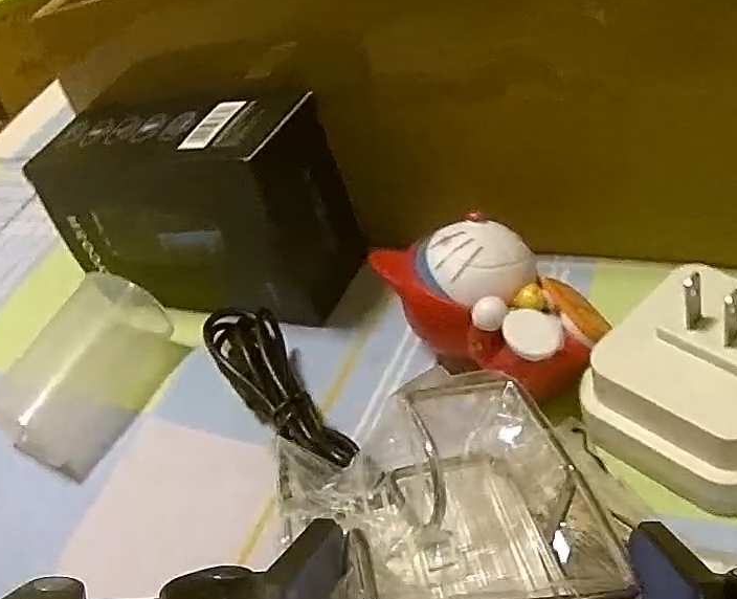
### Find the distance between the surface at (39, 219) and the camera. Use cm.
44.6cm

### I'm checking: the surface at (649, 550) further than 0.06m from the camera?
yes

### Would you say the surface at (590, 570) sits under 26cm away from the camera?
yes

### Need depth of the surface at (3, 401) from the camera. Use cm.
28.4cm

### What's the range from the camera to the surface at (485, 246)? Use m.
0.237m

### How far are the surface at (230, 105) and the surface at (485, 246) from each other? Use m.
0.112m

